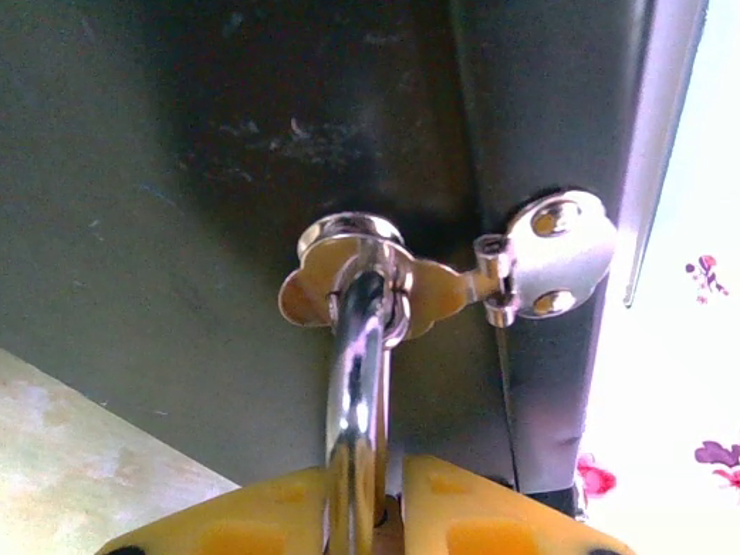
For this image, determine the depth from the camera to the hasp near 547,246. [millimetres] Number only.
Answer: 69
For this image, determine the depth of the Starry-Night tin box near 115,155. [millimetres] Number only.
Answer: 63
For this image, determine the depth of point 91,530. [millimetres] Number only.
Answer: 135
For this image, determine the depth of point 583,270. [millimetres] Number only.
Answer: 72
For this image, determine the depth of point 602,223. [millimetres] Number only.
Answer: 66
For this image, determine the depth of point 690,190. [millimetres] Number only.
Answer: 751
